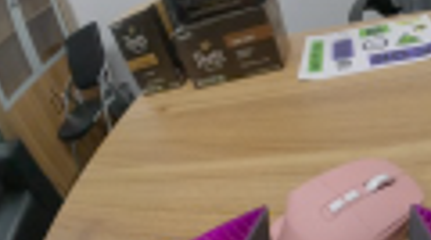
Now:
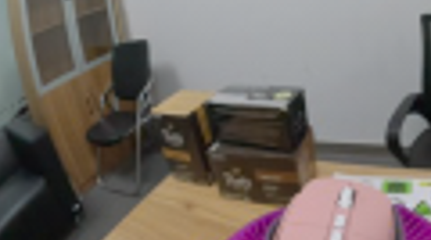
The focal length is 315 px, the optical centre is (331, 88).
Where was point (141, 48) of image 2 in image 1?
[92, 30]
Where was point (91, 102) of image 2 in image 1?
[55, 101]
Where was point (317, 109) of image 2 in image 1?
hidden
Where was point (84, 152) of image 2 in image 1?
[60, 154]
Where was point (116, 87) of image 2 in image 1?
[76, 79]
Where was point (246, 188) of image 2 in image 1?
[219, 64]
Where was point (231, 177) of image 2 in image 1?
[202, 56]
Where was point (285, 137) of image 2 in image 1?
out of view
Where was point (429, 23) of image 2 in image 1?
out of view
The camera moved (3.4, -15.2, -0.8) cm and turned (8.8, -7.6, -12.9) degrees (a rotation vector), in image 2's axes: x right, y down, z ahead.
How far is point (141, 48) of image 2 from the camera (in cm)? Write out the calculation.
Match in image 1: (92, 30)
Lens distortion: too large to triangulate
Depth ~ 173.5 cm
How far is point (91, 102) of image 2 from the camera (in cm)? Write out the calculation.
Match in image 1: (55, 101)
Lens distortion: too large to triangulate
Depth ~ 168.4 cm
